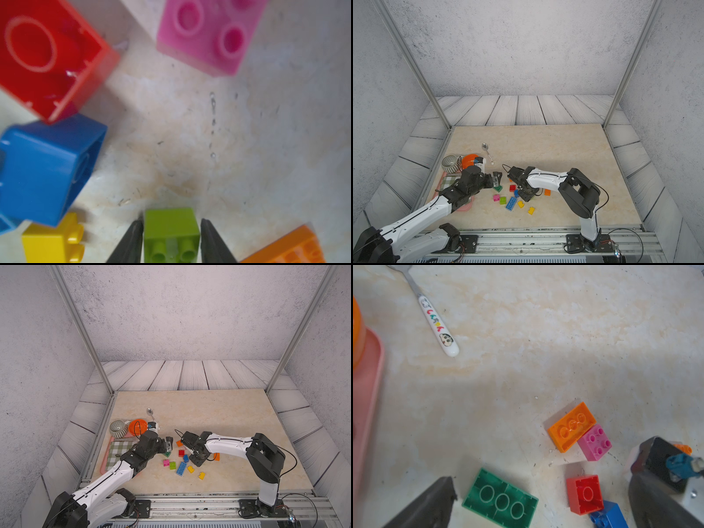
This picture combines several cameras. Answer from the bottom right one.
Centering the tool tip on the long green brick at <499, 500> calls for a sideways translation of 1.4 inches left.
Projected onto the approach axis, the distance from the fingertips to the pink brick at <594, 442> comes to 4.3 inches.
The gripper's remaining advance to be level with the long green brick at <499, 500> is 1.8 inches.
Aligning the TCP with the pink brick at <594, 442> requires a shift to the right.
